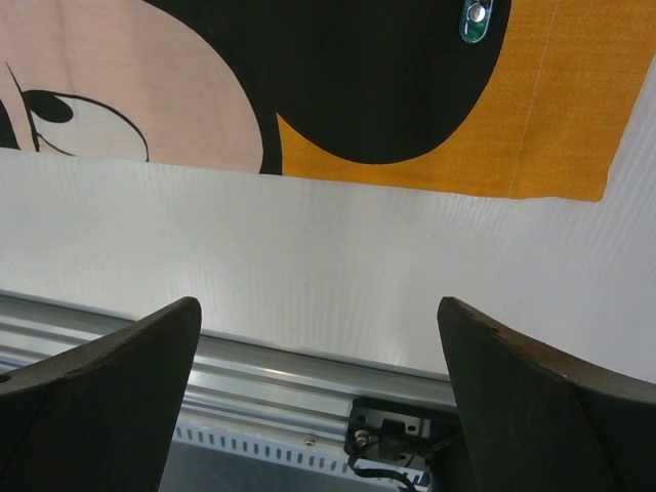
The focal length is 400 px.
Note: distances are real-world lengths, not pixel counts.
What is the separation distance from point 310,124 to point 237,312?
0.495 feet

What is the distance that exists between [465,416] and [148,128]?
0.22m

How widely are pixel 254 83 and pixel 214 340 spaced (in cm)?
20.3

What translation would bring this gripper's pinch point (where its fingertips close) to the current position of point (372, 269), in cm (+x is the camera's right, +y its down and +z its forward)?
(3.2, -0.8, 10.8)

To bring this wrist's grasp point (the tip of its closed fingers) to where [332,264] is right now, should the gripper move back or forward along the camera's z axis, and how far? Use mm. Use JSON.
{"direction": "forward", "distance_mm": 112}

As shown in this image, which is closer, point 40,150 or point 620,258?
point 620,258

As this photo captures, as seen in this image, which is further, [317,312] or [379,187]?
[317,312]

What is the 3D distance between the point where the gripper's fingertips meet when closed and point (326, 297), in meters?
0.13

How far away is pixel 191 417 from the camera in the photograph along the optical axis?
36.9 cm

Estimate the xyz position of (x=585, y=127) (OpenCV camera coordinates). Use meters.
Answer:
(0.124, -0.059, 0.191)

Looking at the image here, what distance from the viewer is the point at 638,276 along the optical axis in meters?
0.23

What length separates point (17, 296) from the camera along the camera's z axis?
33.0 centimetres

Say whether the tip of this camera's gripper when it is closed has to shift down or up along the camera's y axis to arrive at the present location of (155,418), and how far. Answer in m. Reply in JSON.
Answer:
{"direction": "down", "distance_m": 0.028}

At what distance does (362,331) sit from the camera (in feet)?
0.94

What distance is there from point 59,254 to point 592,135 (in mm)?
348

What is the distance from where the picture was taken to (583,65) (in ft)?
0.59

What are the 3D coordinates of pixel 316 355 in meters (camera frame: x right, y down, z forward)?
(-0.009, 0.081, 0.309)

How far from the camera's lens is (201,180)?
0.799 ft

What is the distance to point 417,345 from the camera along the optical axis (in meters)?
0.28

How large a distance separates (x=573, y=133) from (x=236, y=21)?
0.569ft

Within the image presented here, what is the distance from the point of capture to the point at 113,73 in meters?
0.22

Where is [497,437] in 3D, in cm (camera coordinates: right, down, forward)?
(4.1, 4.5, 9.6)

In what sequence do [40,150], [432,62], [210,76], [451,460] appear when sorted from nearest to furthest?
[432,62]
[210,76]
[40,150]
[451,460]

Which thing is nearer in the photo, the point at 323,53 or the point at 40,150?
the point at 323,53

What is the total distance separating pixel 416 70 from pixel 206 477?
17.26 inches

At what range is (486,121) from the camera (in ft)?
0.65

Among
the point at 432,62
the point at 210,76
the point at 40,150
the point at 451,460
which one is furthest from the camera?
the point at 451,460
